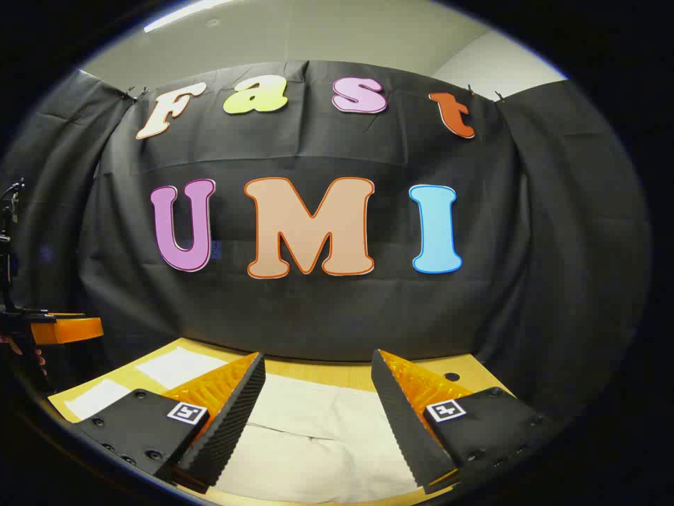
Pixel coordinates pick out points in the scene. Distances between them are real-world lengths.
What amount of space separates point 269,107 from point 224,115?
5.90 inches

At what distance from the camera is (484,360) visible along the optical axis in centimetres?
57.0

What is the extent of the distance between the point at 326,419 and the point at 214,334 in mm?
416

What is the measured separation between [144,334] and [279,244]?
0.59 meters

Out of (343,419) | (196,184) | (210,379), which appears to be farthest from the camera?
(196,184)

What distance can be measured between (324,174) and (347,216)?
0.13 m

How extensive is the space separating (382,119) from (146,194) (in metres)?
0.76

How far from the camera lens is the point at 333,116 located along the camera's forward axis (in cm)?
52.5

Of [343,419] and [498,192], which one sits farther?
[498,192]

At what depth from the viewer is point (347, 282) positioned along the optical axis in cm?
54.2

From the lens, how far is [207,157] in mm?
500

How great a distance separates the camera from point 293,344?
0.56 m

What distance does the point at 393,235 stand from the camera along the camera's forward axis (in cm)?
53.1

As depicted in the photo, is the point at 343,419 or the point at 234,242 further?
the point at 234,242

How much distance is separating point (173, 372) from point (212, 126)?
0.81 metres

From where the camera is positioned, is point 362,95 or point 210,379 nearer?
point 210,379

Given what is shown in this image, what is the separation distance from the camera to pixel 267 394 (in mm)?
408

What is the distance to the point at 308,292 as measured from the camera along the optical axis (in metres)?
0.54

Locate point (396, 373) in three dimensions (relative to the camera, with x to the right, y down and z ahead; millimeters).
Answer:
(36, 78, 110)

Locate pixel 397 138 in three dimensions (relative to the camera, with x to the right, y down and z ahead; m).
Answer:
(0.174, -0.358, 0.530)

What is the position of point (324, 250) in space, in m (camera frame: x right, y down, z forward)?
(-0.028, -0.007, 0.525)

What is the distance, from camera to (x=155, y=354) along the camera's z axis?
43.9cm

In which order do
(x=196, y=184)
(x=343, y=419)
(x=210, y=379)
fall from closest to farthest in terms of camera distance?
(x=210, y=379), (x=343, y=419), (x=196, y=184)
